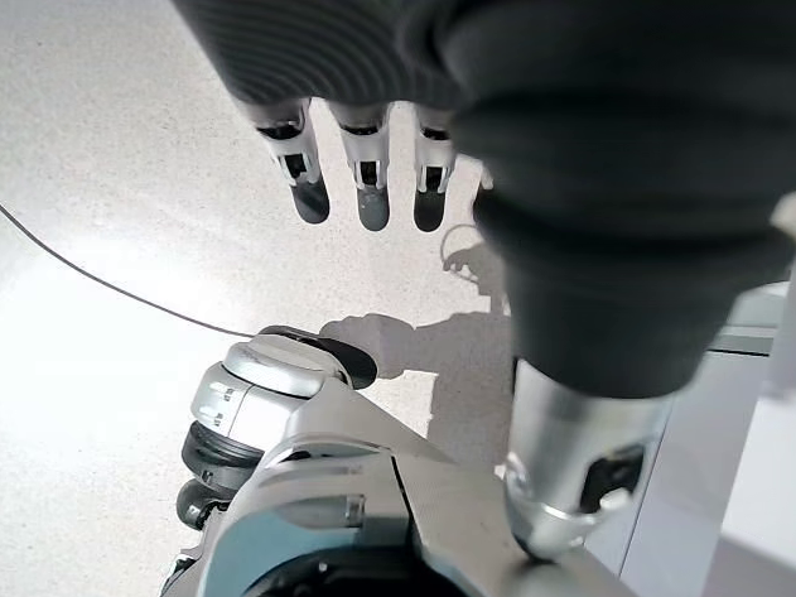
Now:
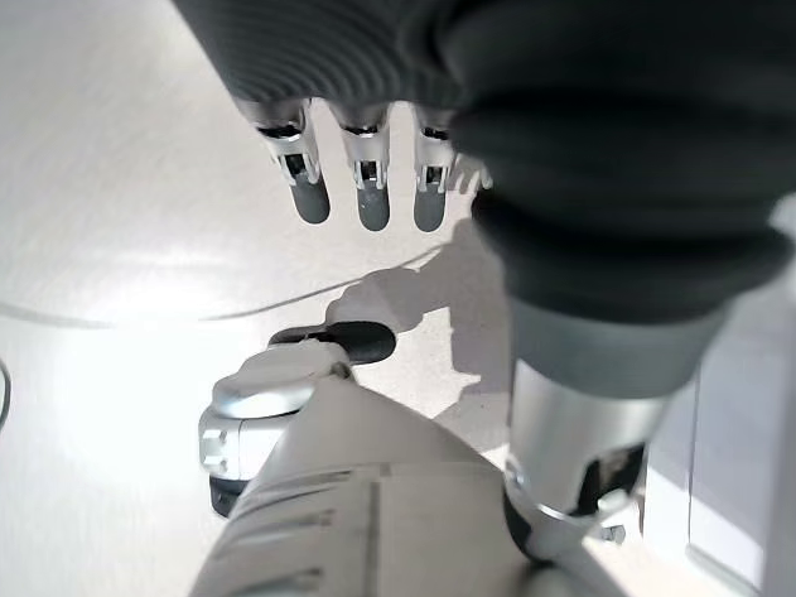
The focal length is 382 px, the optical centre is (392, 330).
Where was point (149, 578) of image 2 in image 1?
[36, 522]
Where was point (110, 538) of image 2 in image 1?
[19, 463]
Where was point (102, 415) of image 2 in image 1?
[75, 338]
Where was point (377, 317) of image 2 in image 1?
[367, 348]
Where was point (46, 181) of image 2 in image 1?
[134, 118]
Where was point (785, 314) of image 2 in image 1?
[736, 474]
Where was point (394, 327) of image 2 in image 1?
[382, 364]
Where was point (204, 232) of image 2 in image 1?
[250, 215]
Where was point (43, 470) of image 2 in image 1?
out of view
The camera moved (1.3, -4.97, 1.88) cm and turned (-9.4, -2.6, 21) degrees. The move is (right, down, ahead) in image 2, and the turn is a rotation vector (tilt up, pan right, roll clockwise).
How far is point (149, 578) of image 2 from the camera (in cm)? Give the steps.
Same point in image 1: (36, 522)
Lens distortion: small
Without the rotation = (36, 522) rotated by (9.4, 2.6, -21) degrees = (164, 541)
Parallax in y = 541 - 578 = -37 px
Pixels from centre = 541 - 330 = 211 px
Depth = (focal length · move down - pixels from centre · move ahead) / parallax = (382 · (-4.97) - 211 · 1.88) / (-37) = (-1898.54 - 396.68) / (-37) = -2295.22 / (-37) = 62.0 cm
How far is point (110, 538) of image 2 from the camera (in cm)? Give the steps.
Same point in image 1: (19, 463)
Lens distortion: small
Without the rotation = (19, 463) rotated by (9.4, 2.6, -21) degrees = (127, 501)
Parallax in y = 501 - 538 = -37 px
Pixels from centre = 501 - 330 = 171 px
Depth = (focal length · move down - pixels from centre · move ahead) / parallax = (382 · (-4.97) - 171 · 1.88) / (-37) = (-1898.54 - 321.48) / (-37) = -2220.02 / (-37) = 60.0 cm
